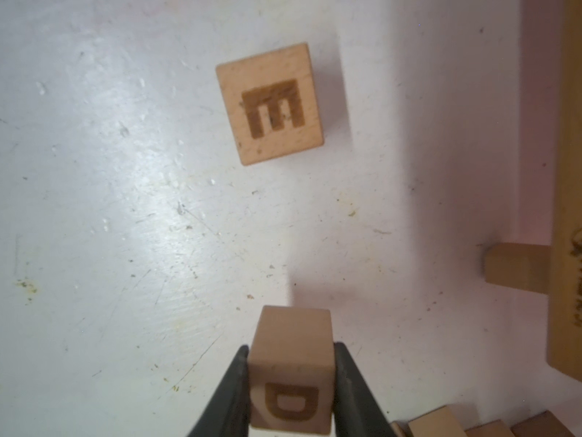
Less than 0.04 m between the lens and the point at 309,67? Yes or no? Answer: No.
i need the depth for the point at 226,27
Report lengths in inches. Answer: About 3.8 in.
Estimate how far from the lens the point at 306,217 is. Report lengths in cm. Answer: About 12.2 cm.
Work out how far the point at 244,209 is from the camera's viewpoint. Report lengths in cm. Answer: About 11.9 cm.
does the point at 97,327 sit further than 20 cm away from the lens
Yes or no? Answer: No.
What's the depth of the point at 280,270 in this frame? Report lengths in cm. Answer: About 13.0 cm.
